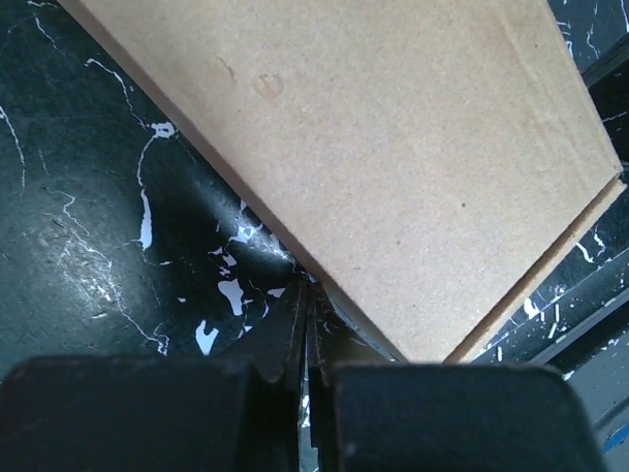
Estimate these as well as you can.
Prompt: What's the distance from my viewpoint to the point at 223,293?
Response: 14.3 centimetres

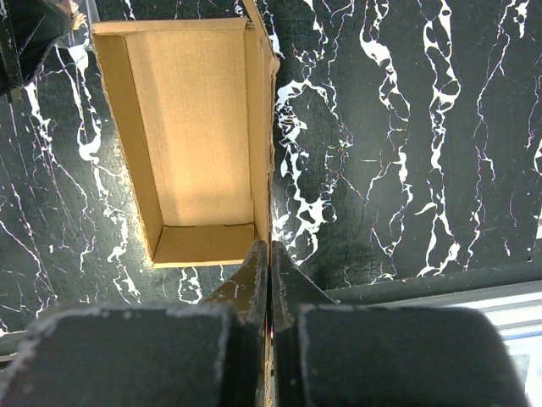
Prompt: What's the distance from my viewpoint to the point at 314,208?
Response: 32.7 centimetres

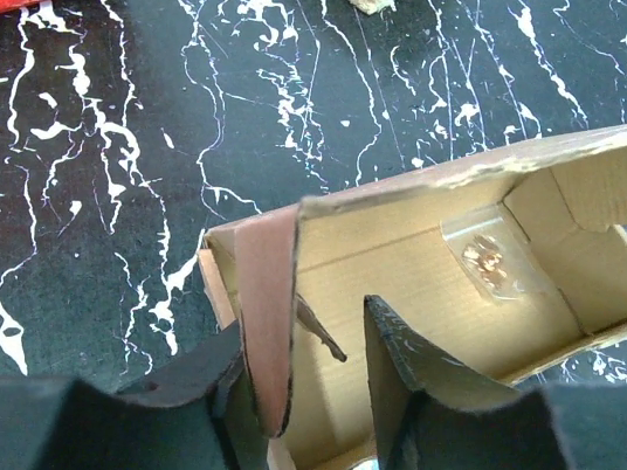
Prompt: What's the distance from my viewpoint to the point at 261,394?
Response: 9.5 centimetres

